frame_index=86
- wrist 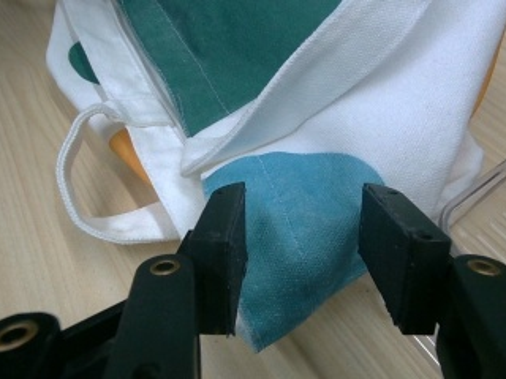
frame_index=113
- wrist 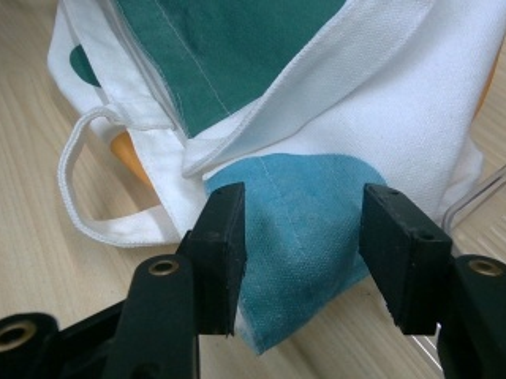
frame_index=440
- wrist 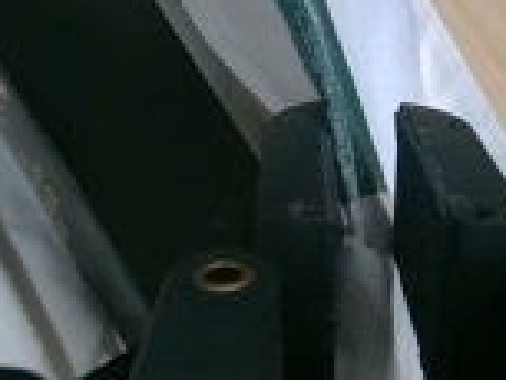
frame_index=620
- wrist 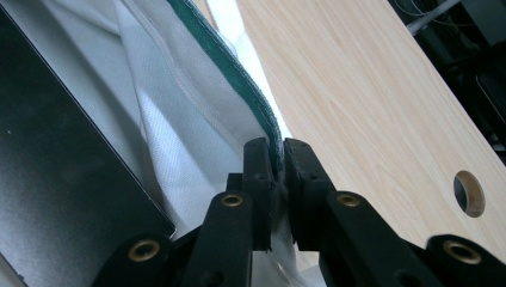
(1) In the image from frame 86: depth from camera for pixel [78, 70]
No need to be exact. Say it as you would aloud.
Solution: eight inches
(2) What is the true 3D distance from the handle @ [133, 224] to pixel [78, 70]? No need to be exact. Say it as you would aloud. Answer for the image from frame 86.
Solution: four inches
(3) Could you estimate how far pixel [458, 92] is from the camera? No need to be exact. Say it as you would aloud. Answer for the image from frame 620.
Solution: thirty-four inches
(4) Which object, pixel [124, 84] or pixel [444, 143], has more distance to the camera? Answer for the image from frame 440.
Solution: pixel [124, 84]
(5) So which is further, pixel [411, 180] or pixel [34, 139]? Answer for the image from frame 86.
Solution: pixel [34, 139]
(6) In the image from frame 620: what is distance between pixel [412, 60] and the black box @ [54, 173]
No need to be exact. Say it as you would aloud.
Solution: fourteen inches
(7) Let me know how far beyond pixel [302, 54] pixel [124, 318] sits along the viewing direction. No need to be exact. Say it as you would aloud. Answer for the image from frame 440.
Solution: four inches
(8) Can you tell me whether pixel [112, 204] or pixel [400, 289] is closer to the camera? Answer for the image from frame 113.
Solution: pixel [400, 289]
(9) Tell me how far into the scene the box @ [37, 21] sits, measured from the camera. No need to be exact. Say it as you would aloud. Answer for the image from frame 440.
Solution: eight inches
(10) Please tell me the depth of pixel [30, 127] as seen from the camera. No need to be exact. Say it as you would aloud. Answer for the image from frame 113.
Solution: nine inches
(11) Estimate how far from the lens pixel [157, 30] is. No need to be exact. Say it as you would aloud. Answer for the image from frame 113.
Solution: eight inches
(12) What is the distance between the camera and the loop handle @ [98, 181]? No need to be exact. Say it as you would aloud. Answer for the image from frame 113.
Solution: eight inches
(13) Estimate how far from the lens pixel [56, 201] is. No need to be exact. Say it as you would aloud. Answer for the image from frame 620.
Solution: four inches
